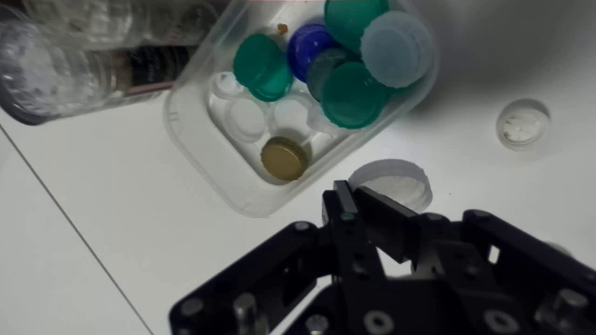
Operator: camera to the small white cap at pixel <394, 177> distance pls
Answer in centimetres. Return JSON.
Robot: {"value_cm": 16.6}
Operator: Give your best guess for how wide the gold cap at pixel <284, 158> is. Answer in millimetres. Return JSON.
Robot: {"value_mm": 37}
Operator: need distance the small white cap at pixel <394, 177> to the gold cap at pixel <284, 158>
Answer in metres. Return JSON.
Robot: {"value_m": 0.105}
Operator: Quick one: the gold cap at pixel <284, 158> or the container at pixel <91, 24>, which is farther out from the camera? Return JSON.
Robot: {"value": "gold cap"}
